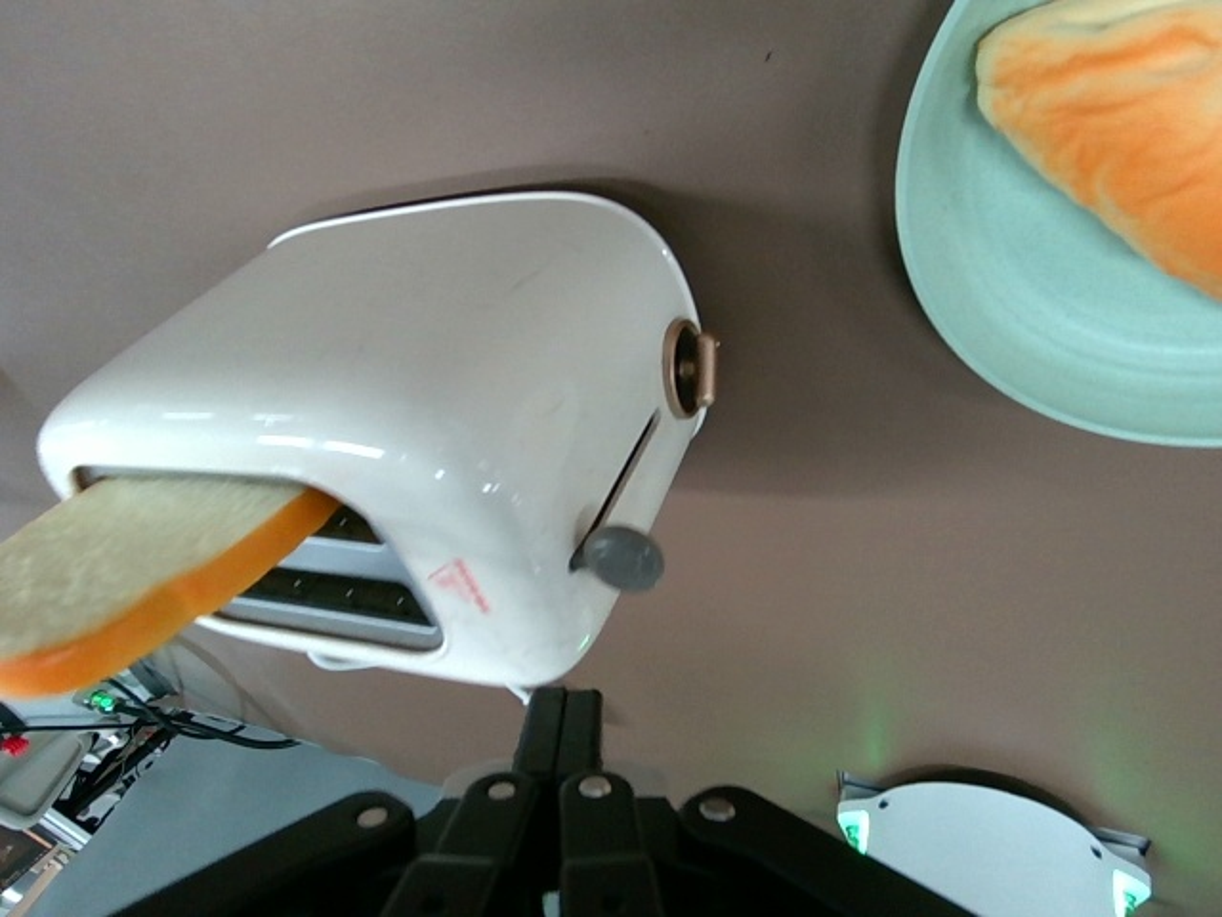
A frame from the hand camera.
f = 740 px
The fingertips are 207 millimeters off the work surface.
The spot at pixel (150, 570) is 199 millimeters above the work surface.
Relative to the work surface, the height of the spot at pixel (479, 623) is 164 millimeters.
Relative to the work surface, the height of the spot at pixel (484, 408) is 139 millimeters.
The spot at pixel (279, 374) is 141 millimeters above the work surface.
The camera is 277 millimeters above the work surface.
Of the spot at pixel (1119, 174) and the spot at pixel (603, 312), the spot at pixel (1119, 174) is lower.
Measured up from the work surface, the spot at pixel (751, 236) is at 0 millimeters.
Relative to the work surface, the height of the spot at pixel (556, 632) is 159 millimeters.
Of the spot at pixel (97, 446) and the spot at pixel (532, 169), the spot at pixel (532, 169) is lower.
